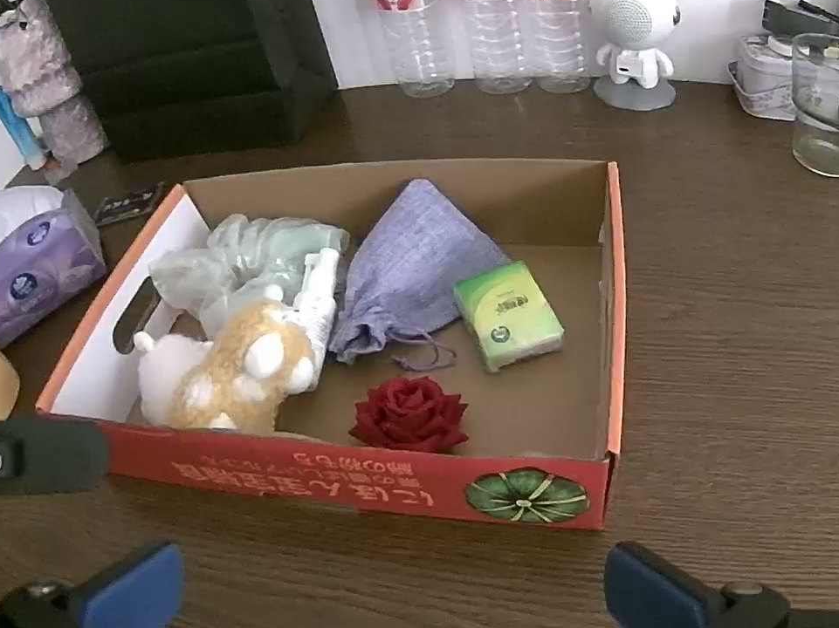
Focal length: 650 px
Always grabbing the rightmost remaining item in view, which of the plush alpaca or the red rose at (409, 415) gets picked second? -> The plush alpaca.
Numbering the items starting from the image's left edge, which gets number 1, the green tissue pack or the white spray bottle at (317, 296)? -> The white spray bottle.
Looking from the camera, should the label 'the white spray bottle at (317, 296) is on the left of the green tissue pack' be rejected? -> No.
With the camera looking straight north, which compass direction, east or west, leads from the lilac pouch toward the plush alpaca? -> West.
